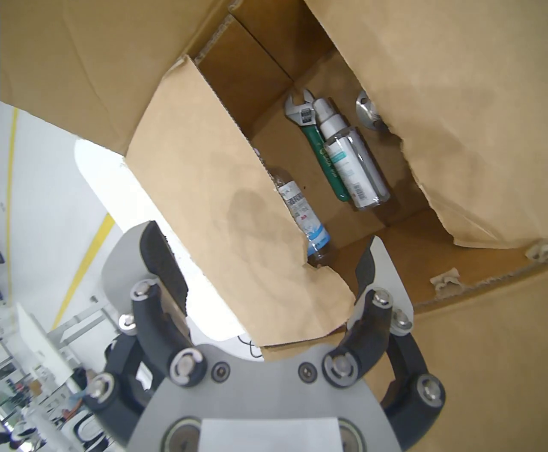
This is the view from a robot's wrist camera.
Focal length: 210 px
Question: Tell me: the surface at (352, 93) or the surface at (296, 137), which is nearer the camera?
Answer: surface at (352, 93)

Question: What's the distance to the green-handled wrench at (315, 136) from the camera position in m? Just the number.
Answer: 0.243

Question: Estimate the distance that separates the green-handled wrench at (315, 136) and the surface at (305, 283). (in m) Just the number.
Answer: 0.179

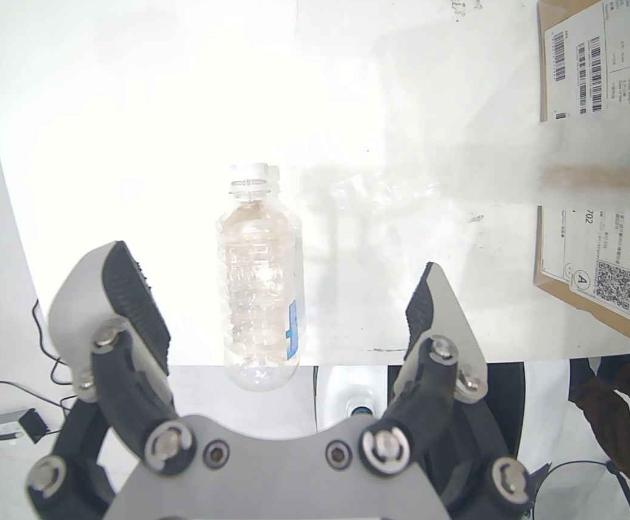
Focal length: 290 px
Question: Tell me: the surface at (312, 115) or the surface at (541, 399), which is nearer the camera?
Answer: surface at (312, 115)

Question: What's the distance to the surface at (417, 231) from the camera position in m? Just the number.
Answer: 0.264

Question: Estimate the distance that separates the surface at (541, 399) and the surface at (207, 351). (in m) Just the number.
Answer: 0.772

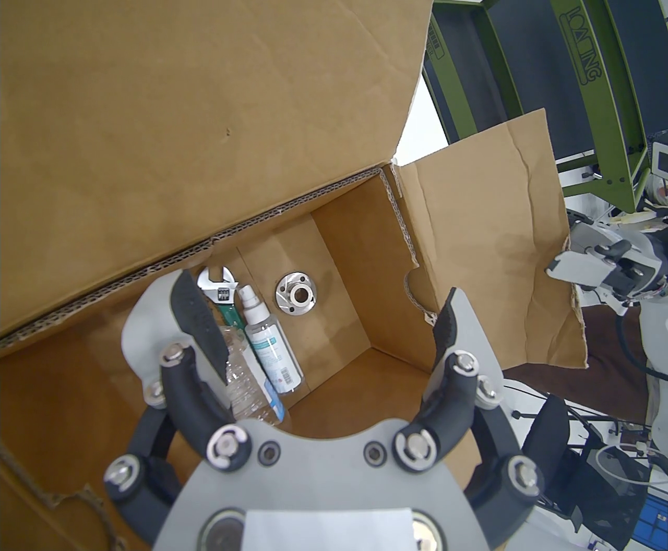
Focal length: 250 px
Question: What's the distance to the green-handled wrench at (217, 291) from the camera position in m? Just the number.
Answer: 0.274

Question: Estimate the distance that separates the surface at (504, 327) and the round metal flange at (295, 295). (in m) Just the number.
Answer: 0.236

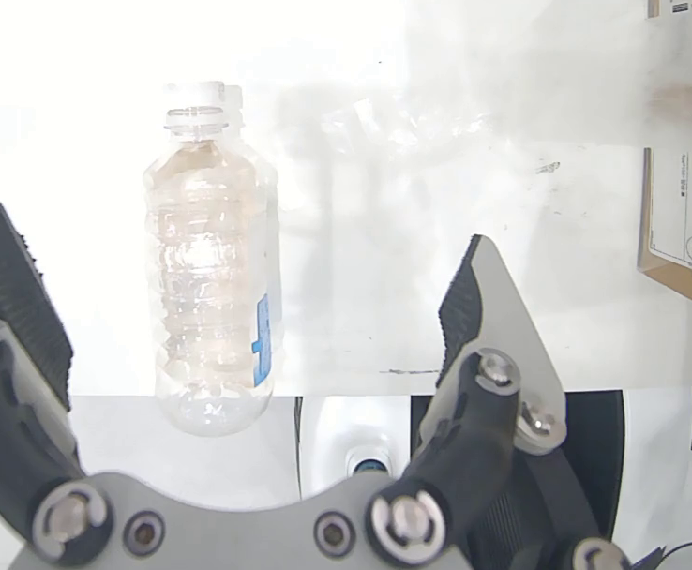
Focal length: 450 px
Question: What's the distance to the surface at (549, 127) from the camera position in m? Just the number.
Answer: 0.262

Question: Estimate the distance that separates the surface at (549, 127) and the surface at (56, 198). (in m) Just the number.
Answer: 0.284

